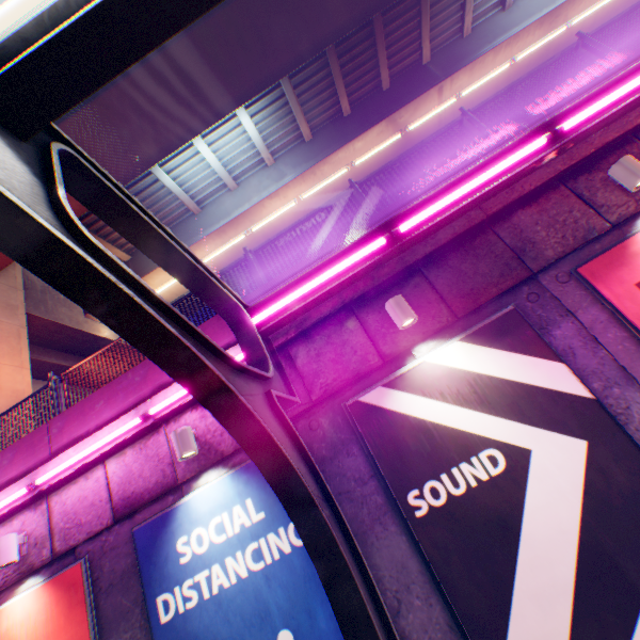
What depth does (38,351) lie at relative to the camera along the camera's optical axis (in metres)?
12.9

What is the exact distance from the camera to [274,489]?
3.16 m

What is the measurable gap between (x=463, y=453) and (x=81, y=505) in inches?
235

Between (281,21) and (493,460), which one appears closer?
(493,460)

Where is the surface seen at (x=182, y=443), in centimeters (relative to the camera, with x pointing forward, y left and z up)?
(500, 198, -178)

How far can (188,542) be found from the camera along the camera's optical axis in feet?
15.8

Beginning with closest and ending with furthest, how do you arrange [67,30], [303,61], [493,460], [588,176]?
[67,30] → [493,460] → [588,176] → [303,61]

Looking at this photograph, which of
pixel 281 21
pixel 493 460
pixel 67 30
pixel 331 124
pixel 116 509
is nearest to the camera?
pixel 67 30

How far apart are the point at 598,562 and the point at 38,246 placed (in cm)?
552

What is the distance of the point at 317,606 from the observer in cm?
410

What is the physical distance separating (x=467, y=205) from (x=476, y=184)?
11.8 inches

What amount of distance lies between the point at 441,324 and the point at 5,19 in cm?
487

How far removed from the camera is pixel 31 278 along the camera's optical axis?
12460 millimetres

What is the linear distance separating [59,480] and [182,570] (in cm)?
277

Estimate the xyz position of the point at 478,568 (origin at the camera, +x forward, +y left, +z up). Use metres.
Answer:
(3.76, -1.74, -2.73)

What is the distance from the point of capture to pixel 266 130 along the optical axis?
12.6 metres

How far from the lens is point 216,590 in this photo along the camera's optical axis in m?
4.51

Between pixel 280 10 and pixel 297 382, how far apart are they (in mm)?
9368

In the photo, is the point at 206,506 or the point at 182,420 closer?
the point at 206,506

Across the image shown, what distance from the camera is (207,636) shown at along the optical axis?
14.3 ft

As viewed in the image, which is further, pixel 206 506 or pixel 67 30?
pixel 206 506

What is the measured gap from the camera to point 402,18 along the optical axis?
37.3 feet

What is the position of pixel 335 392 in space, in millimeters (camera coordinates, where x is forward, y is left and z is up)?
(5030, -231, -1058)
